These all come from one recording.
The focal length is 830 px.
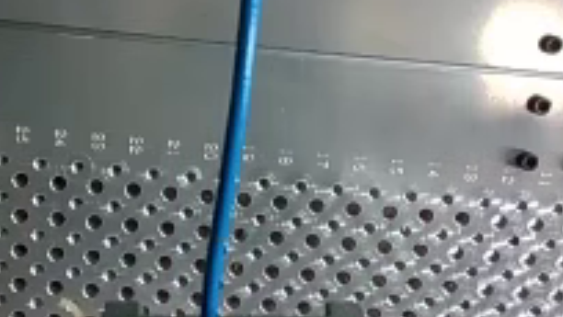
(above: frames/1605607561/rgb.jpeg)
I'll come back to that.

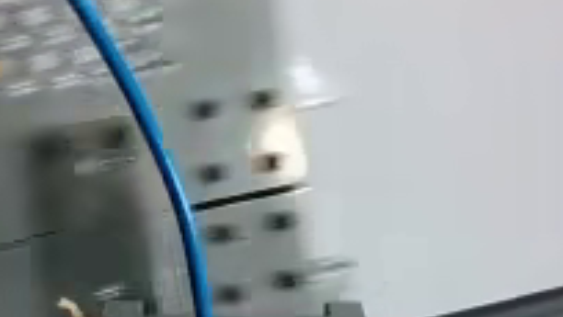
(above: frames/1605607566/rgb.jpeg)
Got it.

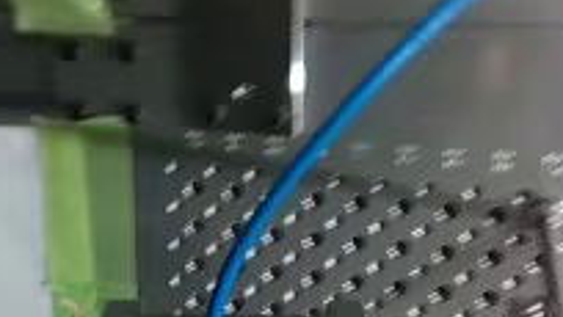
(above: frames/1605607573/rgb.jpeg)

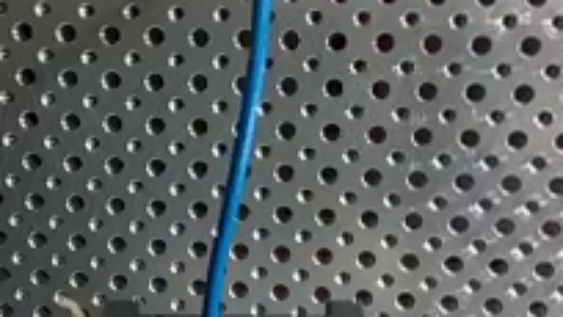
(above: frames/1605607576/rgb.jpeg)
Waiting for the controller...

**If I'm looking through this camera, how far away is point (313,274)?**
39.7 cm.

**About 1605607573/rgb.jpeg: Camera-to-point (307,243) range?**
39.8 cm.

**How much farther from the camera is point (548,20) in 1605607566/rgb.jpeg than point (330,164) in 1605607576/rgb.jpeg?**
8.8 cm.

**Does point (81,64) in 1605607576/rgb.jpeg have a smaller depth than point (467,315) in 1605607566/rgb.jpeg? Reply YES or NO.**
YES.

